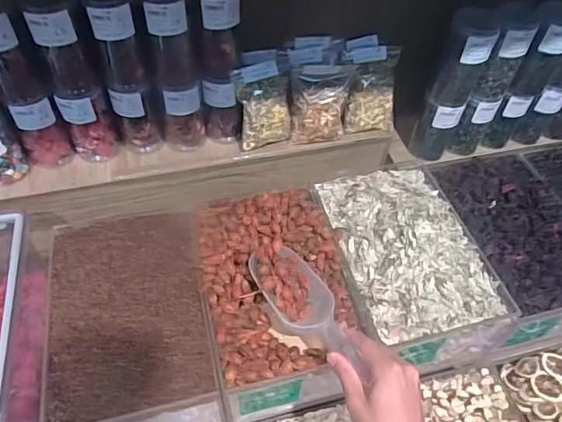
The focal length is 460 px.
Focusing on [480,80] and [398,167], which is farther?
[398,167]

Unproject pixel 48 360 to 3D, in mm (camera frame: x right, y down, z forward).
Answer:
(-283, 182, 560)

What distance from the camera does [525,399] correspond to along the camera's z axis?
687 millimetres

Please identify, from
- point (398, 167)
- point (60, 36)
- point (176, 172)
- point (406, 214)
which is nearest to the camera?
point (60, 36)

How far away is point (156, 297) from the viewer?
59.6cm

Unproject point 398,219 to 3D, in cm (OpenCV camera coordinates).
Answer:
(16.4, 1.2, 63.8)

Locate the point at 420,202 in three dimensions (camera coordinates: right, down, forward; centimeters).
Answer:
(20.7, -1.3, 68.2)

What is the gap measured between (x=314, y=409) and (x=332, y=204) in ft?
1.006

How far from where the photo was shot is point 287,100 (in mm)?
725

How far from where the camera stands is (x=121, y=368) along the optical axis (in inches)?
21.43

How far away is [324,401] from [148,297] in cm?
30.0

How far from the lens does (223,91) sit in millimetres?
674

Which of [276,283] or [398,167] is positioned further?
[398,167]

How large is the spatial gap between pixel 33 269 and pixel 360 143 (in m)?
0.563

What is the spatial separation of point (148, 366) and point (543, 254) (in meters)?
0.554

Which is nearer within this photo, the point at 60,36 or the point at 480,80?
the point at 60,36

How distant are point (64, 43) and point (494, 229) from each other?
65.6 cm

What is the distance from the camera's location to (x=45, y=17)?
54.0 cm

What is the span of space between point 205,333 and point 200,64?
1.199 feet

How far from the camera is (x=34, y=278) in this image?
28.06 inches

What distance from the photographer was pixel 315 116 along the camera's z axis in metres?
0.707

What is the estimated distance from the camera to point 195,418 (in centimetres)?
66.0

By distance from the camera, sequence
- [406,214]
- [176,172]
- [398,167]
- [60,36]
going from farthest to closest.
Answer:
[398,167] → [176,172] → [406,214] → [60,36]
